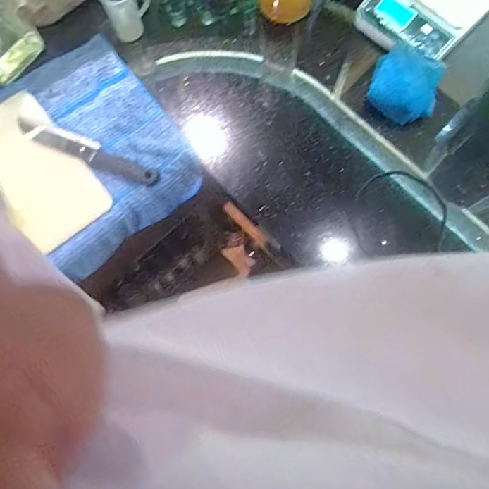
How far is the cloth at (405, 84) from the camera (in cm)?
62.9
